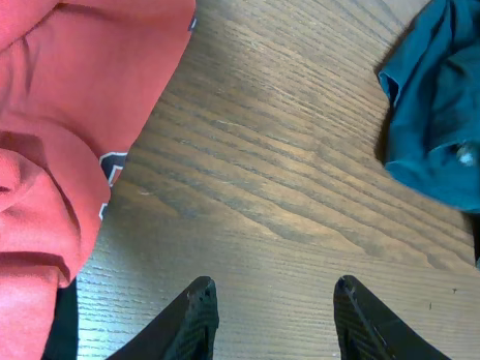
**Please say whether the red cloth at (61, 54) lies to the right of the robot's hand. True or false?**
false

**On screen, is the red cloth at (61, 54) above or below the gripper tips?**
above

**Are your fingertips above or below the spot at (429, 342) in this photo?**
above

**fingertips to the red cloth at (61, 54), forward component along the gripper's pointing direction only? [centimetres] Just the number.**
10.6

